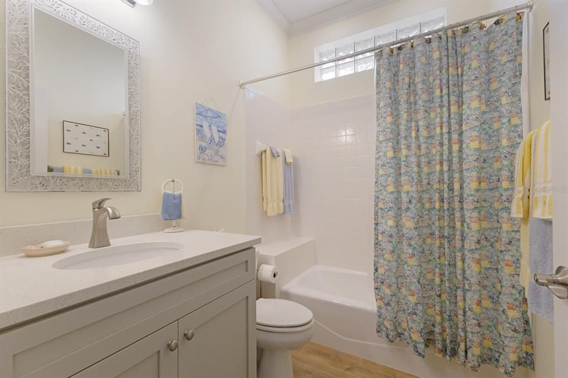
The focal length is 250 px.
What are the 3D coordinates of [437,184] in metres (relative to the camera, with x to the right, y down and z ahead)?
(0.96, -0.03, 1.59)

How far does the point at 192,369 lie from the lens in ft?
2.81

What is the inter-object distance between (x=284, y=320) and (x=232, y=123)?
4.84 feet

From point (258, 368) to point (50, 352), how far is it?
51.5 inches

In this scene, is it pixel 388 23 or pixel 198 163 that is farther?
pixel 388 23

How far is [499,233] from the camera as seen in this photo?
4.67 feet

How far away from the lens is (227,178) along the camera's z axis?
1.97 m

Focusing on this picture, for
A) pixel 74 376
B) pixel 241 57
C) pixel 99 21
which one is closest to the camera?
pixel 74 376

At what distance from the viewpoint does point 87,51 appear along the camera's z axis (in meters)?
1.15

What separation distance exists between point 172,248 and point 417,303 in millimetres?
1487

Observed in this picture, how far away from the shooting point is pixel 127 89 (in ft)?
4.25

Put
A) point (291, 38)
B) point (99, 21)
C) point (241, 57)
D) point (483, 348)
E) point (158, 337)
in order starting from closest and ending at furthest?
1. point (158, 337)
2. point (99, 21)
3. point (483, 348)
4. point (241, 57)
5. point (291, 38)

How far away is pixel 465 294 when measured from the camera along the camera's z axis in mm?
1484

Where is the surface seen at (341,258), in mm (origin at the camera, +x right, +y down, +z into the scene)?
(604, 720, 2637)

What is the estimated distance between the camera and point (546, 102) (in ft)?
3.91

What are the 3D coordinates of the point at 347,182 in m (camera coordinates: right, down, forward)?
(0.66, -0.07, 2.62)

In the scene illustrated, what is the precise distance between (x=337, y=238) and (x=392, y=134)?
1.32m

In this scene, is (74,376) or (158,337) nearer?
(74,376)

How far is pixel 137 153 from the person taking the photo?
1.33 meters

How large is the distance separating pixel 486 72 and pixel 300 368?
220cm

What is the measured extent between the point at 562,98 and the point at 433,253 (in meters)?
1.26

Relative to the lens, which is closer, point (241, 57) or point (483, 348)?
point (483, 348)

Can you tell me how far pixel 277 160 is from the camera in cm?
246
